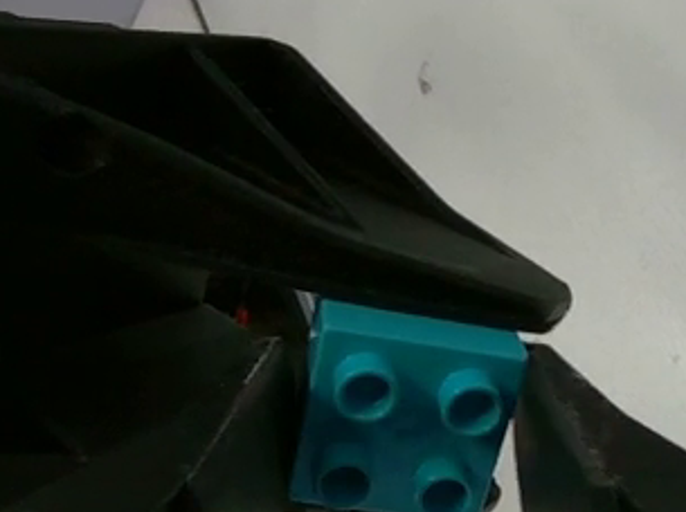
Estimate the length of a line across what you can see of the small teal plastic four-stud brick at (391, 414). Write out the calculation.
True size ≈ 3.0 cm
Endpoints: (309, 401), (504, 434)
Apparent size = √((504 − 309)² + (434 − 401)²) = 198 px
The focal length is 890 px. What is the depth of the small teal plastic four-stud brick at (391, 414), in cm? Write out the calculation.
Depth = focal length × true size / apparent size = 890 × 3.0 / 198 = 13.5 cm
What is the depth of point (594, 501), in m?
0.09
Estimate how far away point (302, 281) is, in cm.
13.2
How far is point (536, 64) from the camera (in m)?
0.40
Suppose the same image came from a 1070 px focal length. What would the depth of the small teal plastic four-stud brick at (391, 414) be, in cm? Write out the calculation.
Depth = focal length × true size / apparent size = 1070 × 3.0 / 198 = 16.2 cm
